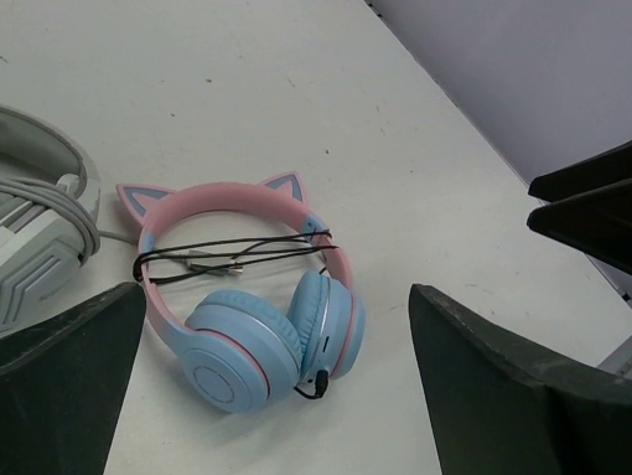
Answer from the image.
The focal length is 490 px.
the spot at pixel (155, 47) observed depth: 55 cm
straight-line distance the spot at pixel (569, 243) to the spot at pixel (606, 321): 40 cm
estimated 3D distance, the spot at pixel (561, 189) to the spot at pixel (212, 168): 31 cm
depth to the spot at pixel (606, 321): 60 cm
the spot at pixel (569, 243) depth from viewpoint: 28 cm
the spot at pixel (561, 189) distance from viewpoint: 36 cm
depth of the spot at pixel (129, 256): 39 cm
